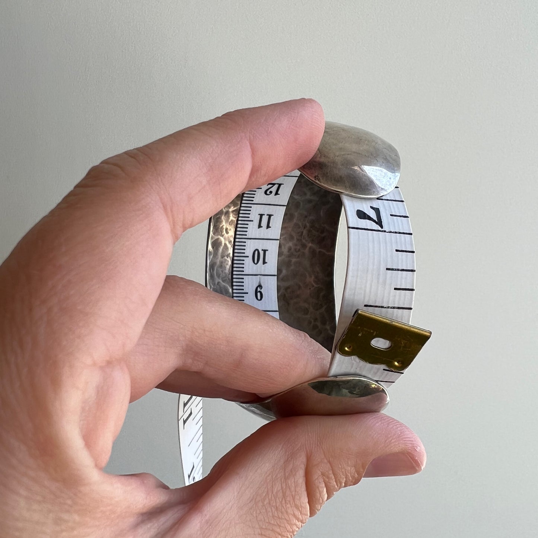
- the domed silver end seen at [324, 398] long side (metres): 0.036
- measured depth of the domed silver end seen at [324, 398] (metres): 0.200
